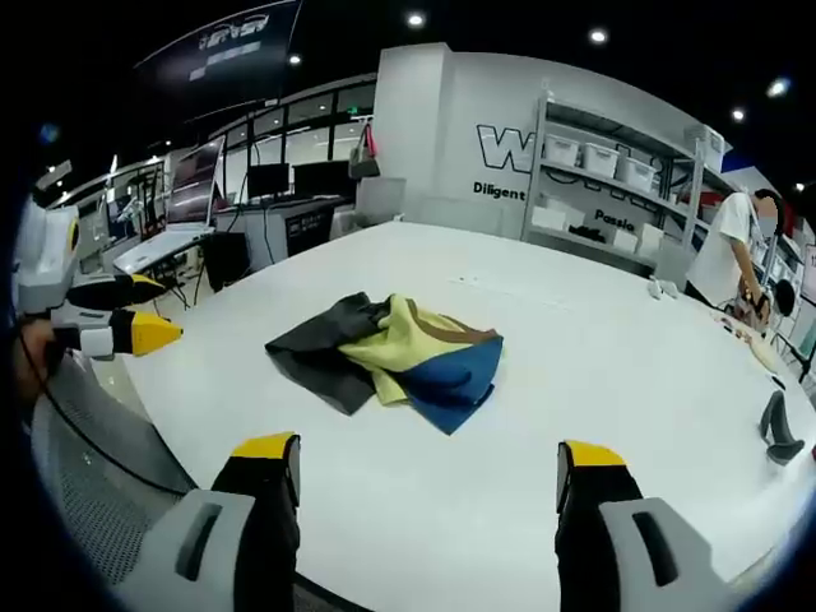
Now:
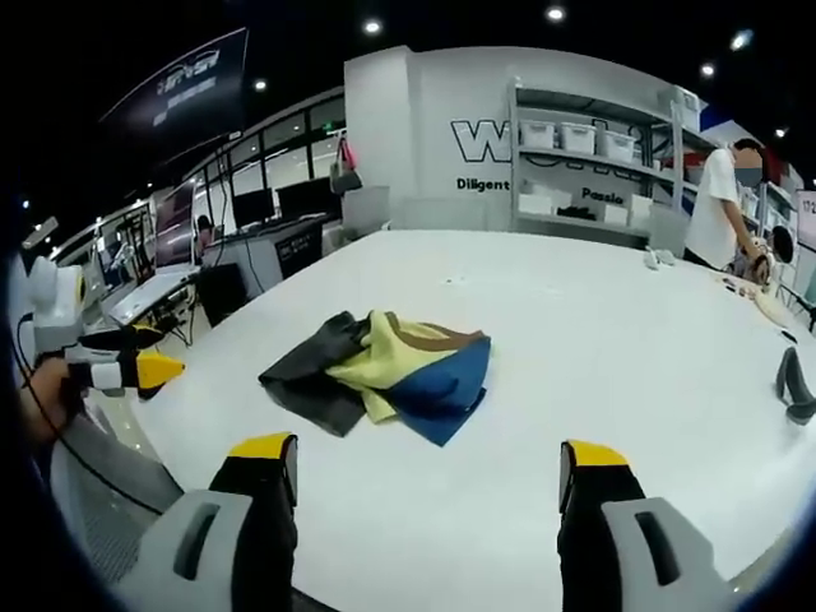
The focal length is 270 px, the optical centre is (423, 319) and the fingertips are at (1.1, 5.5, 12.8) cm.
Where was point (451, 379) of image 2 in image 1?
[464, 371]
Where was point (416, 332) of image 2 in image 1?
[433, 321]
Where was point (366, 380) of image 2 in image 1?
[381, 361]
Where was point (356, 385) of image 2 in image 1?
[369, 365]
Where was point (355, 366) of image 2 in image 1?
[369, 346]
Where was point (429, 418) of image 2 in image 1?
[439, 406]
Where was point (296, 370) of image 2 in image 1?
[307, 343]
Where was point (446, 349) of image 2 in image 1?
[462, 342]
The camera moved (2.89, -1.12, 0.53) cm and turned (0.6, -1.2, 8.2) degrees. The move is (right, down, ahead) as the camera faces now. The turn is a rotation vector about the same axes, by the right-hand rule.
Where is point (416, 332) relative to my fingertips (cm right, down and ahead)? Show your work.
Same point in image 1: (433, 321)
Lens distortion: small
Without the rotation = (433, 321) rotated by (-0.6, 1.2, -8.2) degrees = (439, 322)
Disparity in x = 439 - 416 = 23 px
Pixels from centre = 439 - 423 = 16 px
Depth = (focal length * move right - pixels from centre * move ahead) / disparity = (270 * 2.89 - 16 * 0.53) / 23 = (780.3 - 8.48) / 23 = 771.82 / 23 = 33.6 cm
Right of the camera = (x - centre x) * depth / focal length = (416 - 423) * 33.6 / 270 = -0.9 cm
Down from the camera = (y - centre y) * depth / focal length = (332 - 319) * 33.6 / 270 = 1.6 cm
Offset = (right, down, depth) - fingertips = (-0.9, 1.6, 33.6) - (1.1, 5.5, 12.8) = (-2.0, -3.9, 20.8) cm
Between the fingers? no
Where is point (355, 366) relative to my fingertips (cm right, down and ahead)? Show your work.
Same point in image 1: (369, 346)
Lens distortion: too large to triangulate
Depth by eye ~ 29.7 cm
Right of the camera ~ -7.8 cm
Down from the camera ~ 5.3 cm
Offset = (right, down, depth) - fingertips = (-7.8, 5.3, 29.7) - (1.1, 5.5, 12.8) = (-8.9, -0.2, 16.9) cm
Between the fingers? no
